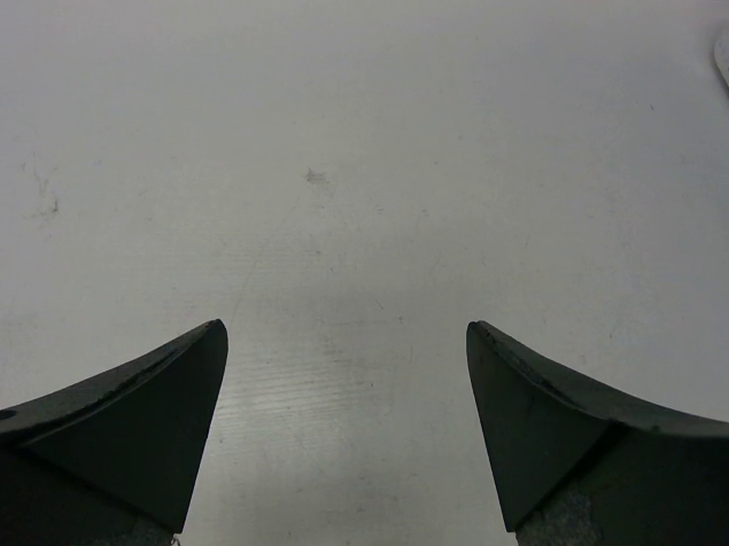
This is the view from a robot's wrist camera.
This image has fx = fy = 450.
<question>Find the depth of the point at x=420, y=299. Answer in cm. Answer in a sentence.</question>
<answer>The camera's distance to the point at x=420, y=299 comes out to 34.7 centimetres.</answer>
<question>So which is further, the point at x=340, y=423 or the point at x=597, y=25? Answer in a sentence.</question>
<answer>In this photo, of the point at x=340, y=423 and the point at x=597, y=25, the more distant one is the point at x=597, y=25.</answer>
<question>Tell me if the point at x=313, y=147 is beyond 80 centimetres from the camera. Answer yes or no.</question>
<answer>No.</answer>
